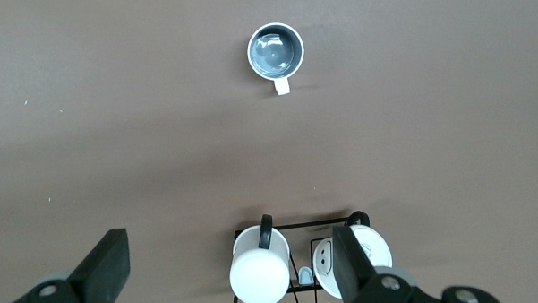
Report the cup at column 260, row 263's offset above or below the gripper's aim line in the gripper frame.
Down: 7.9 inches.
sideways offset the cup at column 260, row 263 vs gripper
Right: 0.9 inches.
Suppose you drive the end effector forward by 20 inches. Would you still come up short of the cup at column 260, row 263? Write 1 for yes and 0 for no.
0
